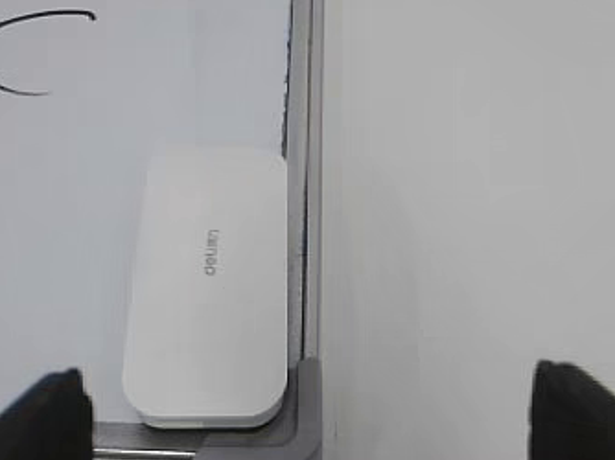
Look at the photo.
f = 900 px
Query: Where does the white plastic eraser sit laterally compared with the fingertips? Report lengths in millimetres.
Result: 38 millimeters left.
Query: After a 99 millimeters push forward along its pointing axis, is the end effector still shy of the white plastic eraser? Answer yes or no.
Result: Yes.
